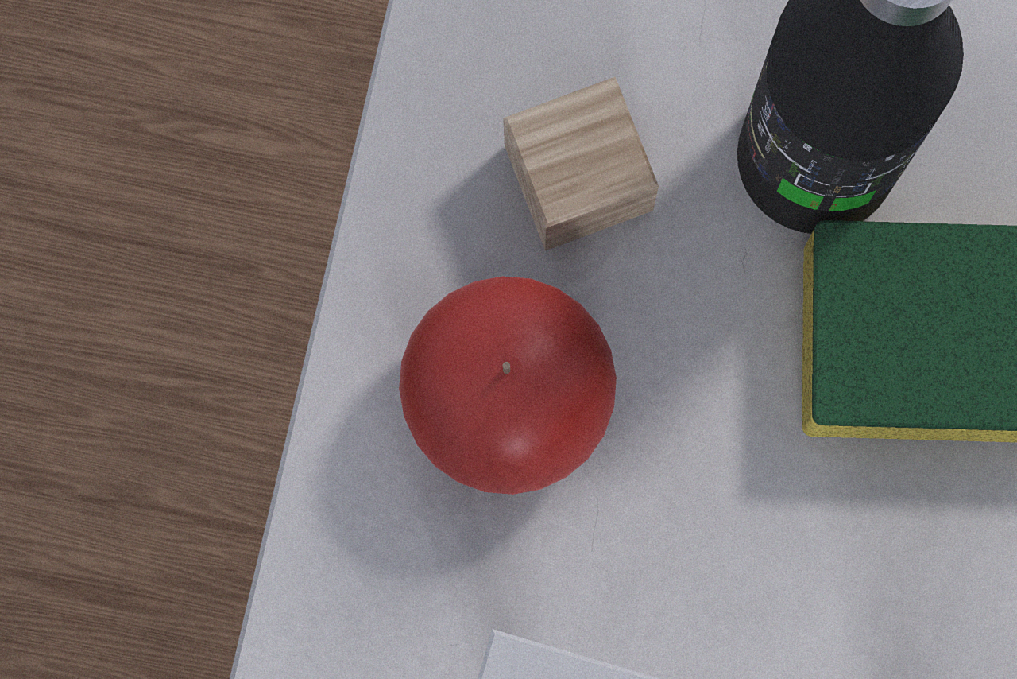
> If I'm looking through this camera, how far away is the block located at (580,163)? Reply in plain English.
Looks like 84.9 cm.
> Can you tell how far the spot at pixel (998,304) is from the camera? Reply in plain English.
Somewhere near 84.3 cm.
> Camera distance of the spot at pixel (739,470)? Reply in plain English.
Depth: 87.3 cm.
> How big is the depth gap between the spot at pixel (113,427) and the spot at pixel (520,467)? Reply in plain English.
It's 97.2 cm deeper.
